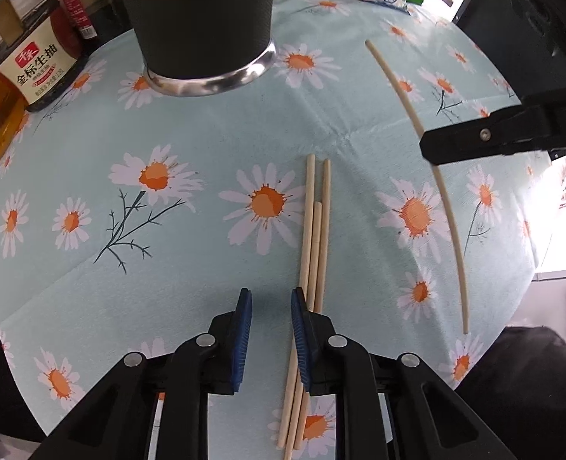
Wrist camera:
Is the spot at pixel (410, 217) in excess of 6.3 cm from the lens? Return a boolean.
True

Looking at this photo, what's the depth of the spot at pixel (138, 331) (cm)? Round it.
12 cm

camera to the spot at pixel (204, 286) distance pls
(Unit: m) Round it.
0.13 m

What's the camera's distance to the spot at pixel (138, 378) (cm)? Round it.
5 cm

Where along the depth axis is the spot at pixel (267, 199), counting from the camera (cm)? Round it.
14 cm

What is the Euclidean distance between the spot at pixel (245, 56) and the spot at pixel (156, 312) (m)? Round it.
0.18 m

